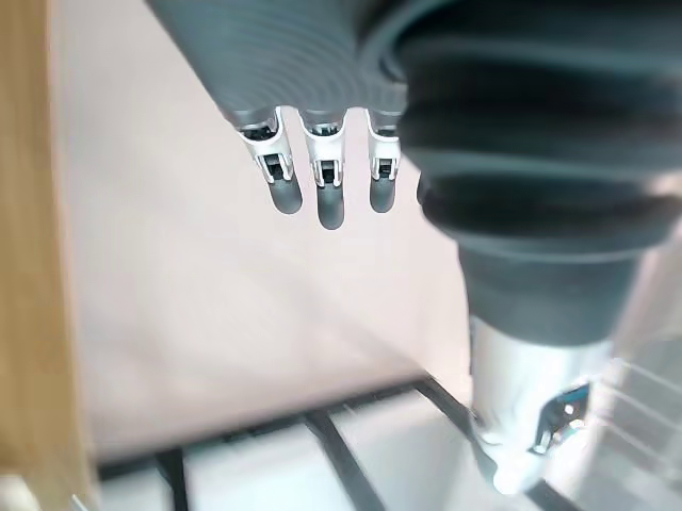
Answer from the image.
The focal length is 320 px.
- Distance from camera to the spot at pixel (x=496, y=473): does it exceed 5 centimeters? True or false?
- True
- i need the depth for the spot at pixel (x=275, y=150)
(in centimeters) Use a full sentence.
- The spot at pixel (x=275, y=150) sits 14.2 centimeters from the camera.
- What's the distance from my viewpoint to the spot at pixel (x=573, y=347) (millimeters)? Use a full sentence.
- The distance from the camera to the spot at pixel (x=573, y=347) is 61 millimeters.
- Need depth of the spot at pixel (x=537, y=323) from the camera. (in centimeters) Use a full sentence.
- The distance between the lens and the spot at pixel (x=537, y=323) is 5.9 centimeters.
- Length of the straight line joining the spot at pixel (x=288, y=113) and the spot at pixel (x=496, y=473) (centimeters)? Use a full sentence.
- Taking depth into account, the spot at pixel (x=288, y=113) and the spot at pixel (x=496, y=473) are 33.1 centimeters apart.
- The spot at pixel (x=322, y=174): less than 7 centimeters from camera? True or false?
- False
